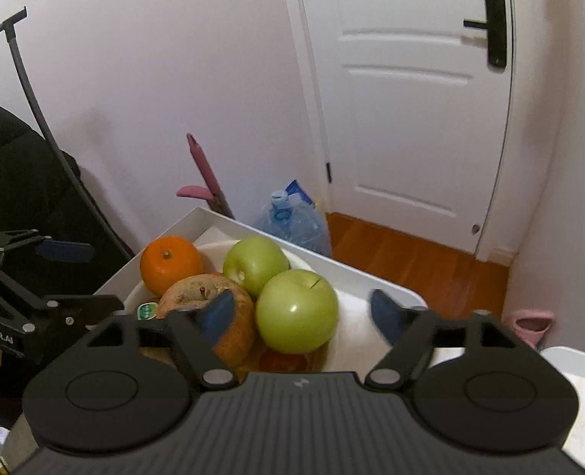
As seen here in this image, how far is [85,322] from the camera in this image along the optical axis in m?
0.126

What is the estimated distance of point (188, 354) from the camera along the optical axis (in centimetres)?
6.7

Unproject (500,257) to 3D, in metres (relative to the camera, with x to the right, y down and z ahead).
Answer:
(0.921, 0.098, 1.016)

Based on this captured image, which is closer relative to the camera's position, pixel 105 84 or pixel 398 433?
pixel 398 433

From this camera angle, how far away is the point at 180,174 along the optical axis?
31.36 inches

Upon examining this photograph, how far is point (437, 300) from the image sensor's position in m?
1.028

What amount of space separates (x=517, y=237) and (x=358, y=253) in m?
0.740

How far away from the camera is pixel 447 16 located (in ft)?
1.881

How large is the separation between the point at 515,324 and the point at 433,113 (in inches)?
29.52

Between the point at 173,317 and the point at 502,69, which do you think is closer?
the point at 173,317

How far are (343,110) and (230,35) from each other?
1.809ft

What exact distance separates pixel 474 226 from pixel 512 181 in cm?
28.6

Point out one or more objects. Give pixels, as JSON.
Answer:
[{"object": "blue water jug", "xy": [296, 220]}, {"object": "reddish apple", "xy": [204, 298]}]

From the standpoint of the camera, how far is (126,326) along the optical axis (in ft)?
0.255

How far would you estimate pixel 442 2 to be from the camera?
55.0cm

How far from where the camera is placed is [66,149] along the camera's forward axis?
1.601 feet

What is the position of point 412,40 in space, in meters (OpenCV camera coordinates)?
(0.395, -0.650, 0.709)

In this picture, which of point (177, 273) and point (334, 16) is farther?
point (334, 16)
